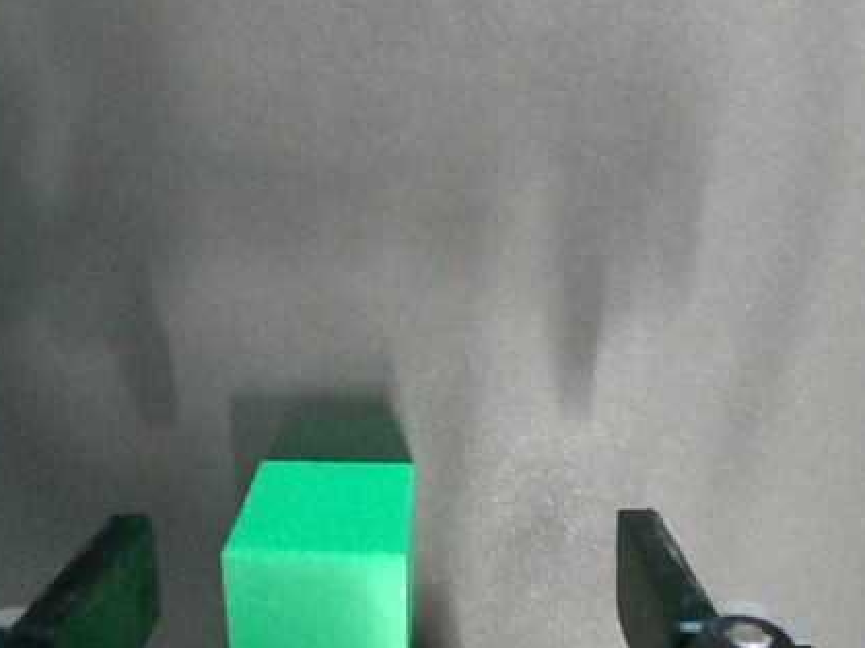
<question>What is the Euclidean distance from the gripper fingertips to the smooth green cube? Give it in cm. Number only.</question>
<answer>2.1</answer>
